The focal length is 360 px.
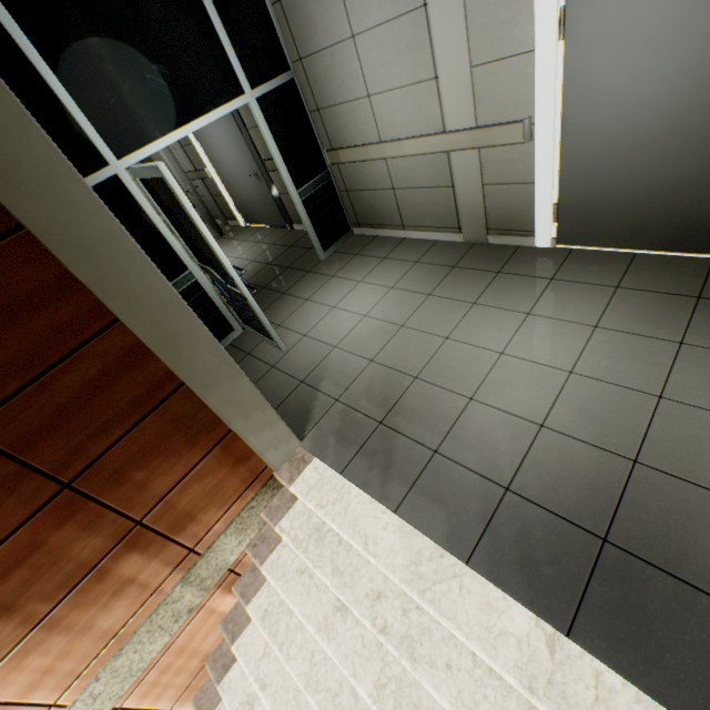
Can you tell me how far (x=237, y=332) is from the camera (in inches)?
174

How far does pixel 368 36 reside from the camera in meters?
3.27

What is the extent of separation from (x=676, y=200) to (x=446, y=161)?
1946 mm

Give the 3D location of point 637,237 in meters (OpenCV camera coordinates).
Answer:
(2.40, -0.99, 3.01)

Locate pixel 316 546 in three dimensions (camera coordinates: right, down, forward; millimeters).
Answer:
(-264, 1321, 2451)

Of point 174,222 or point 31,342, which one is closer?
point 31,342

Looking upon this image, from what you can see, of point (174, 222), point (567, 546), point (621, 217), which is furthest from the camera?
point (174, 222)

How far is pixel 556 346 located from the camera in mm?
2713

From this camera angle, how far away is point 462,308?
3.37 meters

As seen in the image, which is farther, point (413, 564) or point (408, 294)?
point (408, 294)

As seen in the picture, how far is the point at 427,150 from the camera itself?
363 cm

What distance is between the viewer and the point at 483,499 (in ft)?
6.99

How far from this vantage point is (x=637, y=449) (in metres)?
2.04

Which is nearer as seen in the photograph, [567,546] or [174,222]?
[567,546]

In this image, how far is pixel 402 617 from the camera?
2.01 metres

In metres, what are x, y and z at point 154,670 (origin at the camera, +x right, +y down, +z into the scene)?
(-1.41, 2.22, 2.50)

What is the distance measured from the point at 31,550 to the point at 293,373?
7.20ft

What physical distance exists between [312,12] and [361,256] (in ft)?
8.05

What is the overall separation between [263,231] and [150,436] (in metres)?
5.60

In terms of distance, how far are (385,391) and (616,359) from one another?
167 centimetres

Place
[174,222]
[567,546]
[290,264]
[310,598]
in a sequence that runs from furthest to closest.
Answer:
[290,264] → [174,222] → [310,598] → [567,546]

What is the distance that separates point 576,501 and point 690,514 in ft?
1.59

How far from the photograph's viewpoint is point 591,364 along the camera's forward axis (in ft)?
8.23
